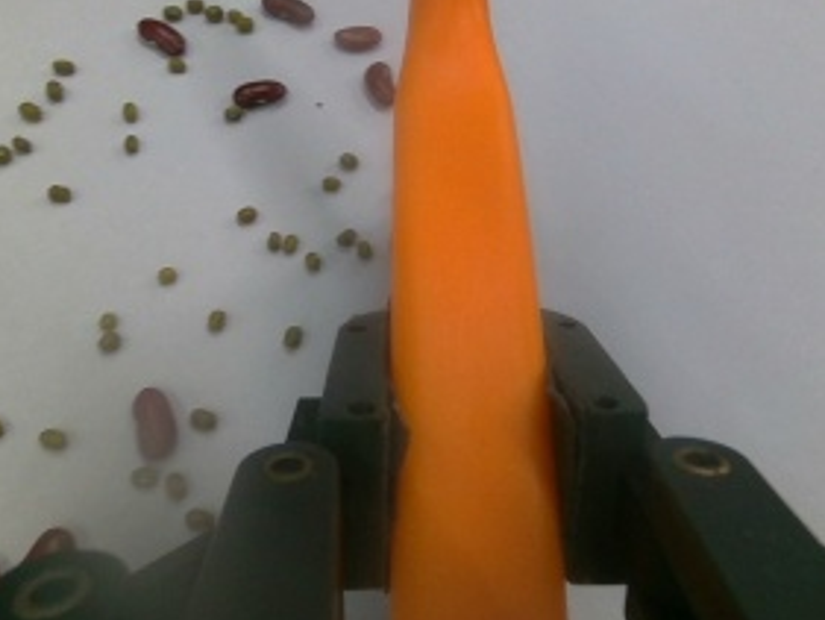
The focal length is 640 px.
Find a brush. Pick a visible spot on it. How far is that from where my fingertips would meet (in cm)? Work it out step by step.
Where the fingertips would meet: pixel (451, 373), depth ≈ 11.2 cm
Brush: pixel (465, 342), depth ≈ 8.4 cm
Forward = object depth - fingertip depth = 8.4 - 11.2 = -2.8 cm
Right of the fingertips ≈ 0.0 cm
Down from the fingertips ≈ -0.6 cm
Total distance = sqrt(forward^2 + right^2 + down^2) = sqrt((-2.8)^2 + 0.0^2 + (-0.6)^2) = 2.9 cm
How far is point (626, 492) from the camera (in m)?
0.076
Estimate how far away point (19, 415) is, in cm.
13.7
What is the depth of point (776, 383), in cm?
17.8
